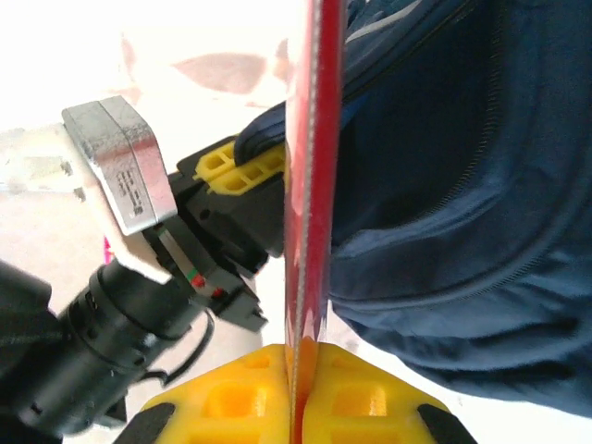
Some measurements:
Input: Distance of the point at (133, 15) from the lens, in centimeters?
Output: ~50.7 centimeters.
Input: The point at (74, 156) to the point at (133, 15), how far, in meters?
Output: ~0.489 meters.
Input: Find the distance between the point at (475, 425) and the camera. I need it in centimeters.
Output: ~30.7 centimeters.
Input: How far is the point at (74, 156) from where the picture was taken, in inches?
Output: ~5.0 inches.
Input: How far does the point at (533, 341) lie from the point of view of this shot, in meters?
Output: ~0.163 meters.
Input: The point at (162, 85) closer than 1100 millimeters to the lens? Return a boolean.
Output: True
